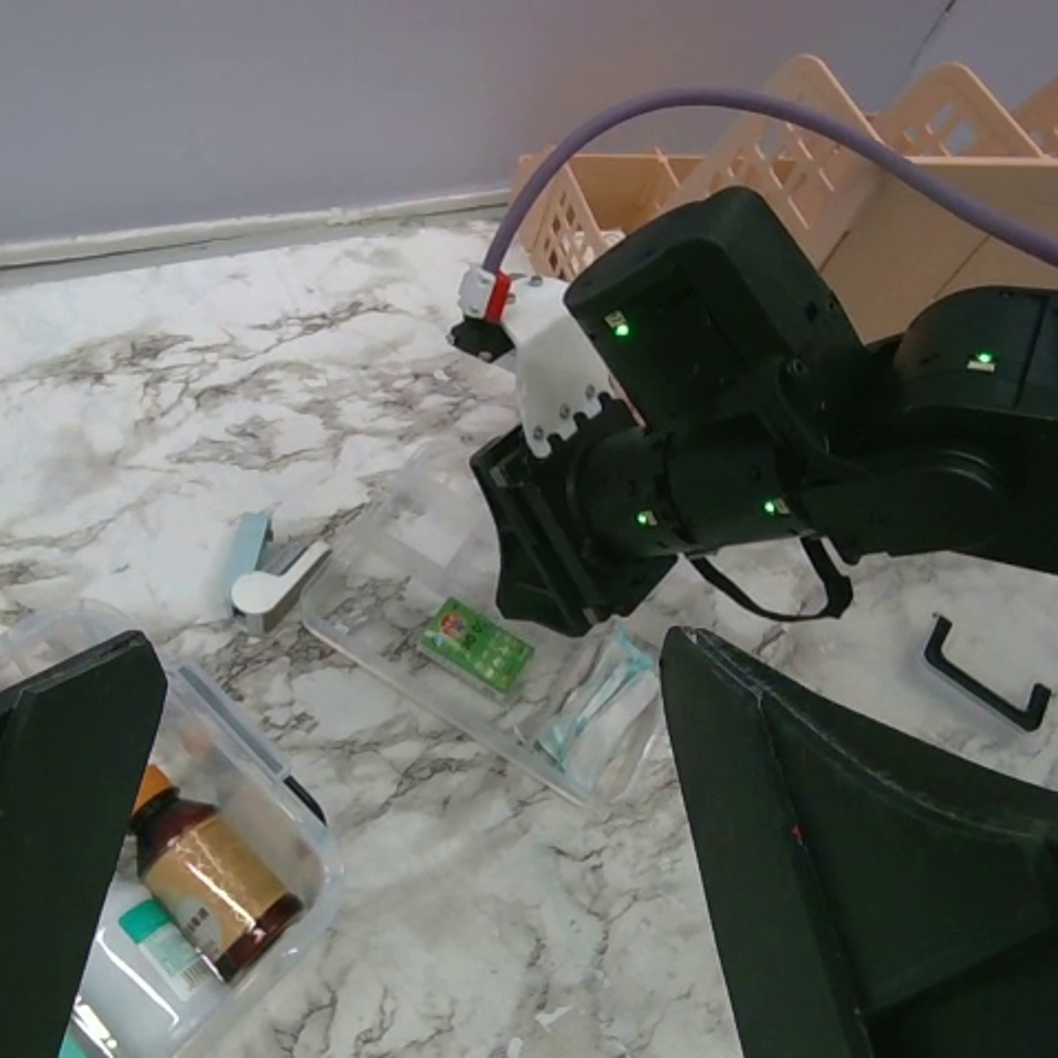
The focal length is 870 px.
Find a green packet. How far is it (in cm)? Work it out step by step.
Location: (466, 640)
Edge pixels: (431, 622), (521, 674)
Apparent size = sqrt((521 - 431)^2 + (674 - 622)^2) = 104 px
Actual size ≈ 5.7 cm
Distance from the camera = focal length * actual size / apparent size = 870 * 5.7 / 104 = 47.7 cm
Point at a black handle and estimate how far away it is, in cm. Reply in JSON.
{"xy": [1028, 717], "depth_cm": 51.6}
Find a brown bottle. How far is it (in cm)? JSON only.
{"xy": [225, 898], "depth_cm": 36.5}
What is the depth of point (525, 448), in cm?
37.6
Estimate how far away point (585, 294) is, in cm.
29.0
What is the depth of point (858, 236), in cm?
36.6
